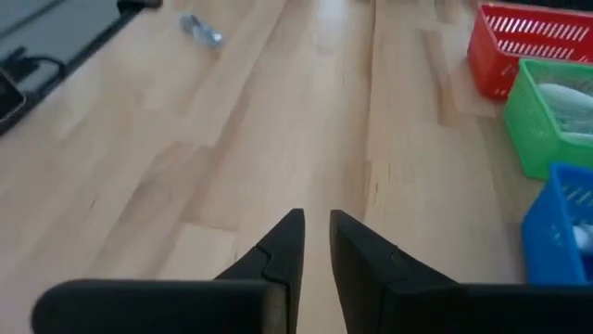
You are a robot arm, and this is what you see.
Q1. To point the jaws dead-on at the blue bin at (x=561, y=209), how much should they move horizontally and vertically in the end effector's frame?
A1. Right: 14.8 cm, down: 2.9 cm.

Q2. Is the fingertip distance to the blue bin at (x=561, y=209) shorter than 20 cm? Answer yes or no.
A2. Yes.

